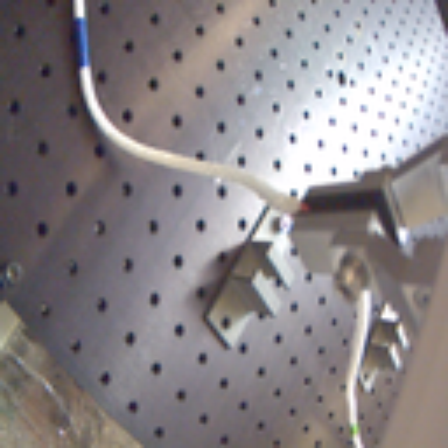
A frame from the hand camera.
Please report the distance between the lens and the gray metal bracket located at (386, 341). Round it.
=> About 0.36m.
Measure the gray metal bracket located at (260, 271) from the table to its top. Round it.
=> About 0.03m.
